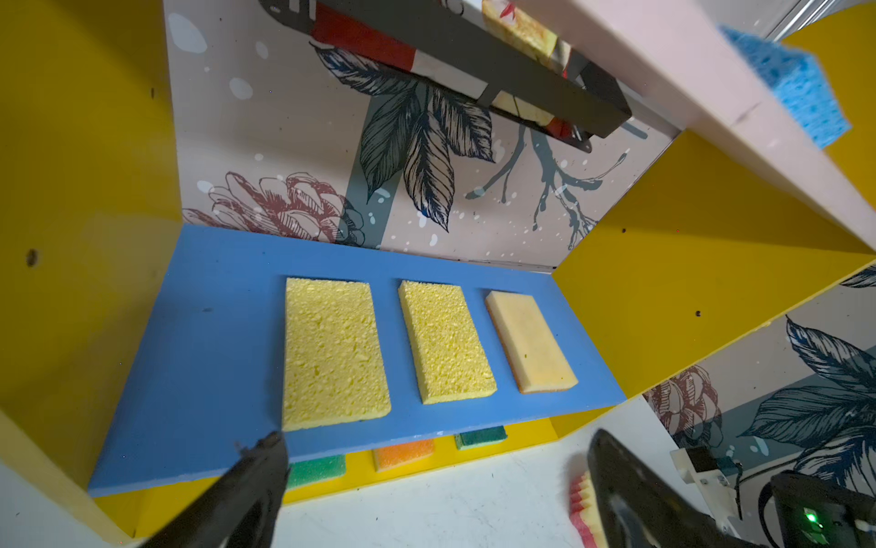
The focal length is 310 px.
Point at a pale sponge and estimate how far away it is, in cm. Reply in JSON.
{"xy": [336, 389], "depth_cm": 23.1}
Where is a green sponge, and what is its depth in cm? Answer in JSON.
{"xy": [315, 471], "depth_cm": 30.1}
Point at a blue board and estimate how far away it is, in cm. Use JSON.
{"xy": [202, 398], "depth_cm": 20.5}
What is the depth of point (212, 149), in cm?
40.3
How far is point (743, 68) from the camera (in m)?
0.081
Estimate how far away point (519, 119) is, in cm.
33.9
